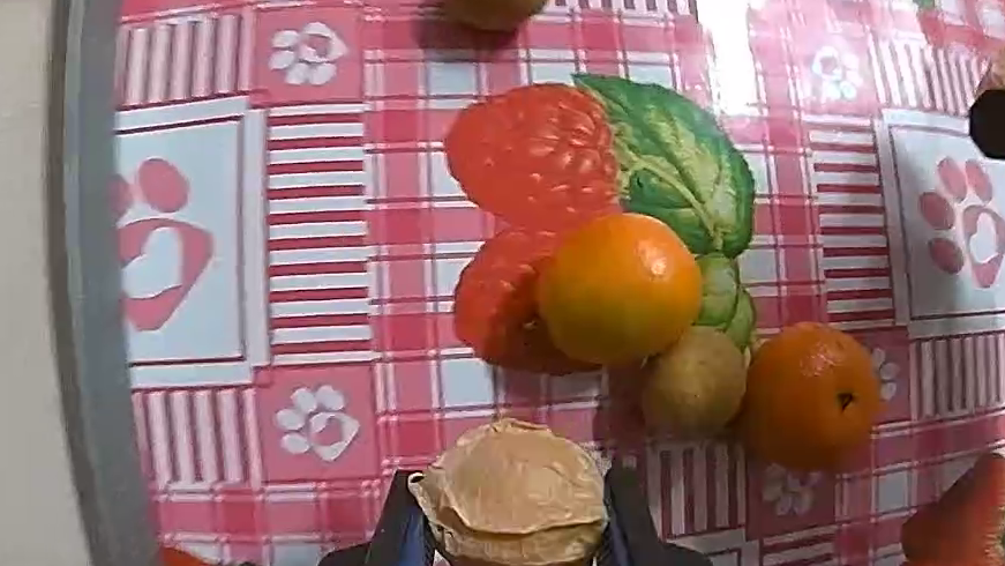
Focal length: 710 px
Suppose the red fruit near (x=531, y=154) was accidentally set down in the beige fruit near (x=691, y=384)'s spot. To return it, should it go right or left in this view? left
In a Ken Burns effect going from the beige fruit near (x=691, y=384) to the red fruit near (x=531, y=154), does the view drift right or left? left
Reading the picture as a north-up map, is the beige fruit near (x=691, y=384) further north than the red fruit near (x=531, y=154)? no
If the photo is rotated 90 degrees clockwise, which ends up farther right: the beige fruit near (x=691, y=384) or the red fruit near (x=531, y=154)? the red fruit
